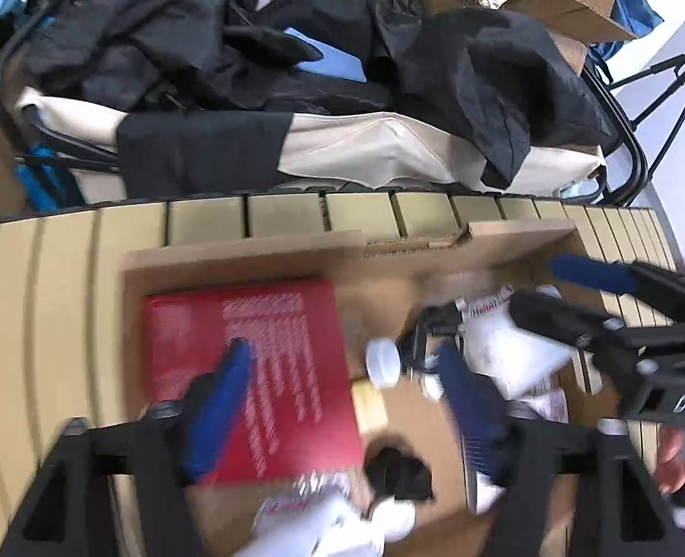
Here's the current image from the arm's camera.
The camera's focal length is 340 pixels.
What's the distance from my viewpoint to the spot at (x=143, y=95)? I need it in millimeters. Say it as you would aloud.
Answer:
two hundred forty-two millimetres
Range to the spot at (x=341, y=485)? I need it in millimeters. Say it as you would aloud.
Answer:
one hundred eighty-four millimetres
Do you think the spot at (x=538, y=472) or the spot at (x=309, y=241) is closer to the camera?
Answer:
the spot at (x=538, y=472)
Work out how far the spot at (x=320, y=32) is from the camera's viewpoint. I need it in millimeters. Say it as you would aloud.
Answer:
three hundred seventy-two millimetres
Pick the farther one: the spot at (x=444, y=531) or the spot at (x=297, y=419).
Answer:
the spot at (x=444, y=531)
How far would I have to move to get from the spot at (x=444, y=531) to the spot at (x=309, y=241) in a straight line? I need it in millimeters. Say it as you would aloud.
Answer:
two hundred twenty-four millimetres
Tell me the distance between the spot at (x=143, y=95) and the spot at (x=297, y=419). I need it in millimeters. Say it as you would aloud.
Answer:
three hundred seven millimetres
